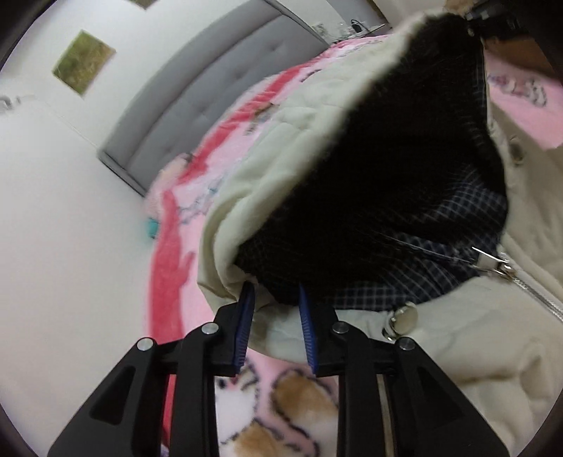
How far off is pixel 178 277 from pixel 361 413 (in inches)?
16.66

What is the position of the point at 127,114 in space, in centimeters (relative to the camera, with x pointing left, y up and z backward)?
(92.6, 75.0, -92.4)

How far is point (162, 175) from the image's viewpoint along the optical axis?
3.182 feet

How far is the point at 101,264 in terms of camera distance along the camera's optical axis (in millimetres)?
600

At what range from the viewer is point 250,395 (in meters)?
0.154

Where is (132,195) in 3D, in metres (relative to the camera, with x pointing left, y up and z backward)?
(0.903, 0.258, -1.099)

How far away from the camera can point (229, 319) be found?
0.081 meters

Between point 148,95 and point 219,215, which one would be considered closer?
point 219,215

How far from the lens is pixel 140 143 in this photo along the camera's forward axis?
3.407 feet

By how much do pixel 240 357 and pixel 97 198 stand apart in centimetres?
118.1

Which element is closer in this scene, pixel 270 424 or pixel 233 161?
pixel 270 424

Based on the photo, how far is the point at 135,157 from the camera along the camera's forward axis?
106.6 cm

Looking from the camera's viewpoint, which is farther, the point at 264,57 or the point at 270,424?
the point at 264,57

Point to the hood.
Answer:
(282, 141)

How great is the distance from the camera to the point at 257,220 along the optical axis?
0.273ft

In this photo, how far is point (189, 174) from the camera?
0.840 m

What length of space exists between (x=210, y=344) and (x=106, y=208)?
1138 mm

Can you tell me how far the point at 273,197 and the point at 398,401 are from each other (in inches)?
3.20
